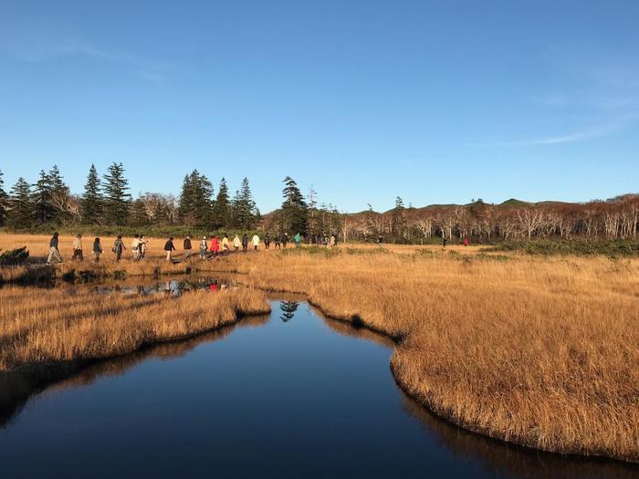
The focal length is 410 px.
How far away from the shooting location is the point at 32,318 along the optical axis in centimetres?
1123

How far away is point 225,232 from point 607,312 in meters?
64.3

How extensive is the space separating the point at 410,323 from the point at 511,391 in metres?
5.86

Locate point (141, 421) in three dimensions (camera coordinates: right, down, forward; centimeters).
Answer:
(-322, 329, 747)

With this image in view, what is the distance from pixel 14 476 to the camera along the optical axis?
5637mm

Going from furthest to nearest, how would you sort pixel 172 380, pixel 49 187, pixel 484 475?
pixel 49 187 → pixel 172 380 → pixel 484 475

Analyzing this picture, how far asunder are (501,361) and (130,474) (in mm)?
6920

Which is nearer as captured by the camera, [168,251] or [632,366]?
[632,366]

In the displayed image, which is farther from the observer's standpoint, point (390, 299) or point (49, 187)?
point (49, 187)

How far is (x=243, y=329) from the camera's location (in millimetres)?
14547

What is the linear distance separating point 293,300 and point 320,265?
8033mm

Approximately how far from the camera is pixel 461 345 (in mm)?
9617

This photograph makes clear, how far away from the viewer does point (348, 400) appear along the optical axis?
866 centimetres

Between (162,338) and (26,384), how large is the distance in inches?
171

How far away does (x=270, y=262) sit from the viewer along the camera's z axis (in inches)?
1170

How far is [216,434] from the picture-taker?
7023mm

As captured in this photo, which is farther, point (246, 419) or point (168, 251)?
point (168, 251)

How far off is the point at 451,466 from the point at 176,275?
2352 cm

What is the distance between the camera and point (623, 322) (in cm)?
1049

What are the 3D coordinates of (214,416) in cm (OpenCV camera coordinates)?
(-197, 331, 771)

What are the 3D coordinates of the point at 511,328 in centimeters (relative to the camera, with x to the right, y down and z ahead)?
(497, 231, 1066)

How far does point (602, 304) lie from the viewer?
1317cm

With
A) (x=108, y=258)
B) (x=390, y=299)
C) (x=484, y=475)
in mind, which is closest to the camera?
(x=484, y=475)
